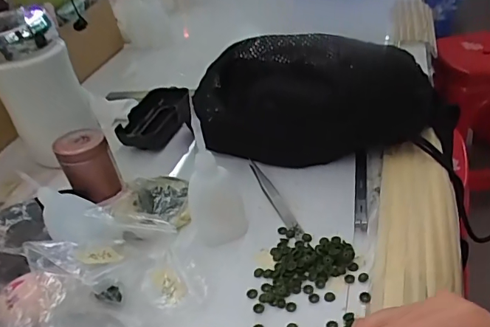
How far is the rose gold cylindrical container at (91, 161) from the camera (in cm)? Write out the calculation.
Edges: (72, 131), (107, 199)
Actual span parallel to the image plane ≈ 7.2 cm
Span in pixels = sqrt((107 - 72)^2 + (199 - 131)^2) = 76 px
Focal length ≈ 460 px
Depth = focal length * actual span / span in pixels = 460 * 7.2 / 76 = 43.6 cm
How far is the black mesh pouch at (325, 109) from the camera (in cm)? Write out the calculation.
Edges: (198, 118), (456, 106)
Actual span parallel to the image plane ≈ 25.8 cm
Span in pixels = sqrt((456 - 198)^2 + (118 - 106)^2) = 258 px
Depth = focal length * actual span / span in pixels = 460 * 25.8 / 258 = 46.0 cm
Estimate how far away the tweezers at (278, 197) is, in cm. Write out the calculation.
Edges: (250, 160), (295, 230)
Actual span parallel to the image plane ≈ 7.9 cm
Span in pixels = sqrt((295 - 250)^2 + (230 - 160)^2) = 83 px
Depth = focal length * actual span / span in pixels = 460 * 7.9 / 83 = 43.8 cm
